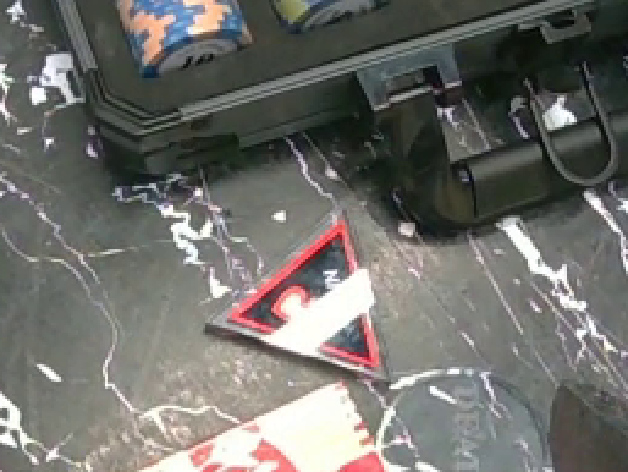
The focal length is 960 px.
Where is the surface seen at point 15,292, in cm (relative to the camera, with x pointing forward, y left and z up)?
(34.2, 10.8, -2.1)

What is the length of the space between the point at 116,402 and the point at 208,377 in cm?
3.4

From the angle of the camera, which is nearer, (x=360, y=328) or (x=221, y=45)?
(x=221, y=45)

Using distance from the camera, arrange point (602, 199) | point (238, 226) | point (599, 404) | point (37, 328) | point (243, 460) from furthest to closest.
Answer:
1. point (602, 199)
2. point (238, 226)
3. point (37, 328)
4. point (243, 460)
5. point (599, 404)

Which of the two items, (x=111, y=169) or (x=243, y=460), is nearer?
(x=243, y=460)

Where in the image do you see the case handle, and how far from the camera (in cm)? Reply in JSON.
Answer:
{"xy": [546, 157], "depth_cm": 35.9}

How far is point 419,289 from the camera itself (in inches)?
14.25

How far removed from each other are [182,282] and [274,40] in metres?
0.093

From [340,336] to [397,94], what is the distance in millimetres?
88

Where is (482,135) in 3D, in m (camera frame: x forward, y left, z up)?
(0.386, -0.067, 0.039)

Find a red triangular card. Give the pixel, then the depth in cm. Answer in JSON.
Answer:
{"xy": [306, 311], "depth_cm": 34.6}

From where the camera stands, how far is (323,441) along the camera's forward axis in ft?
1.046

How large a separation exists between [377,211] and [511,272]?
0.056 metres

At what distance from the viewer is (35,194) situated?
354 millimetres

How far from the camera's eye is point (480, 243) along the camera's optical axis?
37.1 cm

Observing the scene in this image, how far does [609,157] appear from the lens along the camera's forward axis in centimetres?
36.1

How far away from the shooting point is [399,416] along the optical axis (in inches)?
13.54

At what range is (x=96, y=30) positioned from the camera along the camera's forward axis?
32.2 centimetres

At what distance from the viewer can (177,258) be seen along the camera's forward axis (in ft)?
1.160
